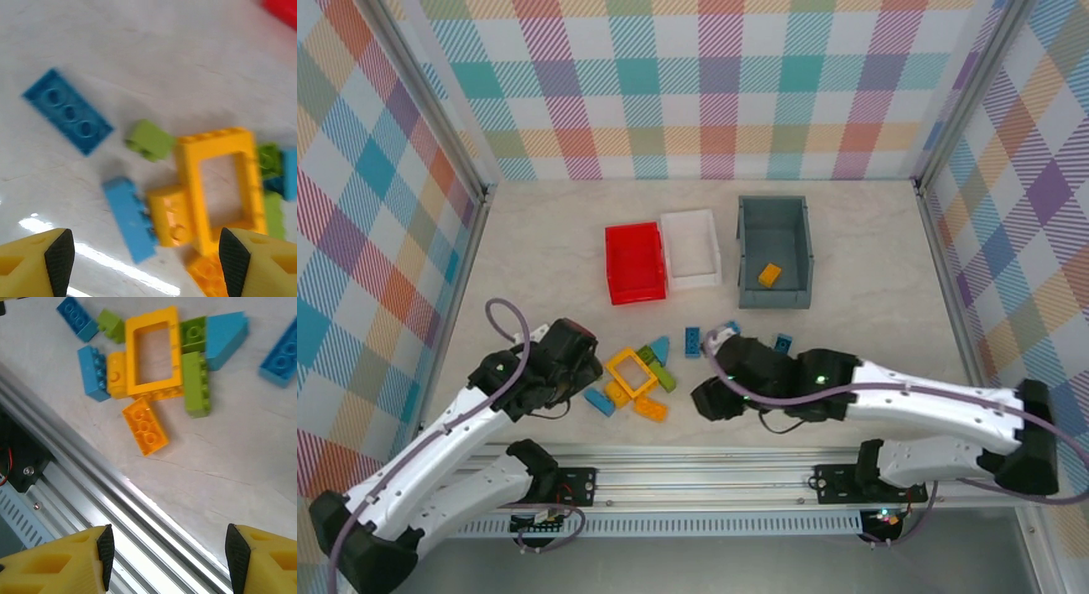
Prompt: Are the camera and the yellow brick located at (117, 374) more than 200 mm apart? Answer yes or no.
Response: Yes.

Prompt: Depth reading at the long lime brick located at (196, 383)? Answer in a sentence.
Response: The long lime brick located at (196, 383) lies at roughly 248 mm from the camera.

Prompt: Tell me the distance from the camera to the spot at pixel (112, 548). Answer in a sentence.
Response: The spot at pixel (112, 548) is at a depth of 94 mm.

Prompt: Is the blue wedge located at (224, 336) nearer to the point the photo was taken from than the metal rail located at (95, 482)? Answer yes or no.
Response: Yes.

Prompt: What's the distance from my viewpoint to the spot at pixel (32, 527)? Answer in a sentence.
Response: The camera's distance to the spot at pixel (32, 527) comes out to 337 mm.

